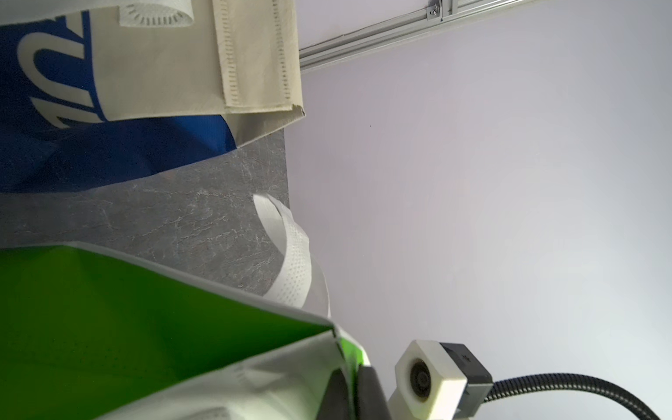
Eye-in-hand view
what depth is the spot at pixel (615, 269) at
Around 51.9 cm.
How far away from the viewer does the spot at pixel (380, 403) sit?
The depth is 7.5 cm.
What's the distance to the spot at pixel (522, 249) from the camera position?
The depth is 57.0 cm.
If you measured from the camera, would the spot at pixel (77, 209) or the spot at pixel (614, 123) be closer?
Closer: the spot at pixel (77, 209)
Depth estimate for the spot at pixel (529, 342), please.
55.8 cm.
